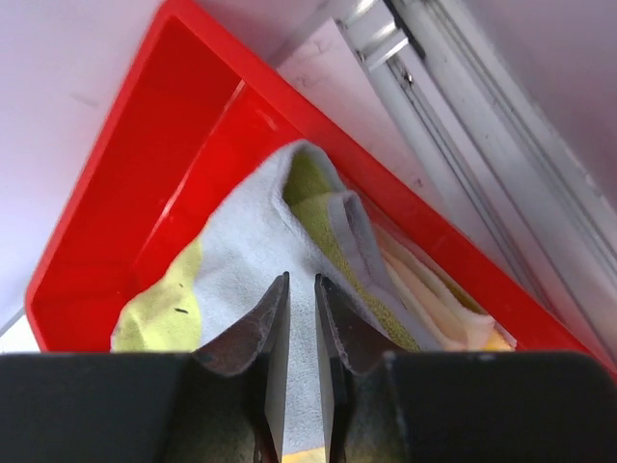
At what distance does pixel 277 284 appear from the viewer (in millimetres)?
135

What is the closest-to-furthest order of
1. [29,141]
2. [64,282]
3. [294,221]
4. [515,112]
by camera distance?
1. [294,221]
2. [515,112]
3. [29,141]
4. [64,282]

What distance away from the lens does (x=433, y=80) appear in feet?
0.76

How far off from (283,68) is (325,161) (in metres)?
0.15

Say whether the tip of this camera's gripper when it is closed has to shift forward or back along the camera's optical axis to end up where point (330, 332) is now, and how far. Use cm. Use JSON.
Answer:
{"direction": "back", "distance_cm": 5.7}

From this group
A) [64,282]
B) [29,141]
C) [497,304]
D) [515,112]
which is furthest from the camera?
[64,282]

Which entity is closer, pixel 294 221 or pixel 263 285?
pixel 294 221

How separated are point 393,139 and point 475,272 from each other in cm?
13.3

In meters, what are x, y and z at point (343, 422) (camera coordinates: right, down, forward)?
(0.006, 0.029, 0.058)

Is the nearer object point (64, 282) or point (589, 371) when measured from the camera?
point (589, 371)

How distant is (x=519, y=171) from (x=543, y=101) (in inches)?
1.52

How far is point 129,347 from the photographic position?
277mm

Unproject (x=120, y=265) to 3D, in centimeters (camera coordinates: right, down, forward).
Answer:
(-17.2, 3.1, 34.6)

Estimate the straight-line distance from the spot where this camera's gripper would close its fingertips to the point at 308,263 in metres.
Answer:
0.01

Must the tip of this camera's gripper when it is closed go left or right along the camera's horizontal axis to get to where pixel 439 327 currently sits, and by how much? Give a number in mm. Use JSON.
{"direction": "right", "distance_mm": 55}

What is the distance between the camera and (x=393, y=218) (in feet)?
0.47

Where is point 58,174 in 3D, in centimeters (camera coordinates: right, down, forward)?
(-21.3, -5.0, 32.0)

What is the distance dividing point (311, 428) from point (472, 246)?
0.10 meters

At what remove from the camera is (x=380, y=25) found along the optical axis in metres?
0.25

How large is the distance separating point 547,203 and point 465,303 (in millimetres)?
100

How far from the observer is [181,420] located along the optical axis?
34 mm

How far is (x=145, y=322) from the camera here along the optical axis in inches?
10.67

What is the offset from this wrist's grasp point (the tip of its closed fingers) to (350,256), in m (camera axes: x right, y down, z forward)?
(0.019, -0.011, 0.003)

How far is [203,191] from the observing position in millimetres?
307

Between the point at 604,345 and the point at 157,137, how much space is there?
305 mm

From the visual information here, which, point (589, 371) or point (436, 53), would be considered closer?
point (589, 371)

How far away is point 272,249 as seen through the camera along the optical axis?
0.559 ft
